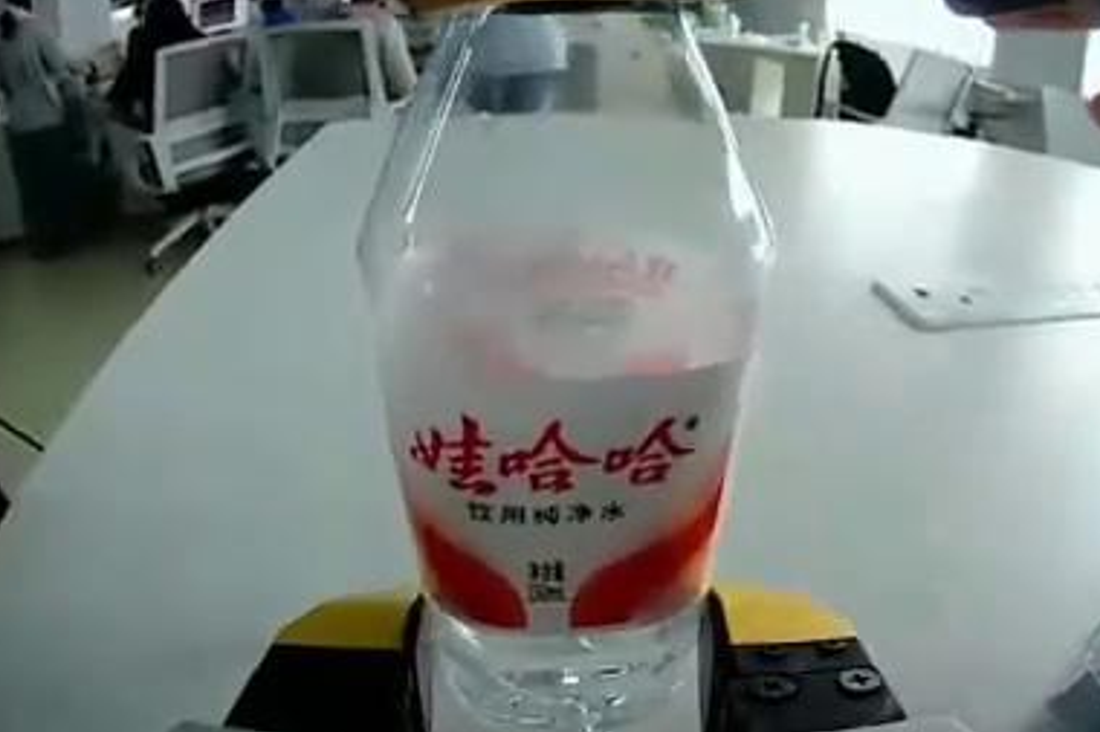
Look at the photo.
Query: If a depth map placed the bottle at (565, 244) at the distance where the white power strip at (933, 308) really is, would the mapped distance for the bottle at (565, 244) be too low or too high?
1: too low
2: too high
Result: 2
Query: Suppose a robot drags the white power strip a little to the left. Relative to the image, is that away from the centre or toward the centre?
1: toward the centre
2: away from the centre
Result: 1
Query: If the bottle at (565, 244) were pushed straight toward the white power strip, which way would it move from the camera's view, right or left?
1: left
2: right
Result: 2
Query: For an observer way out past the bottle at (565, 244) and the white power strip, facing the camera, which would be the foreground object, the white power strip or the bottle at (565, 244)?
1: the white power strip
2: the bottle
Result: 1
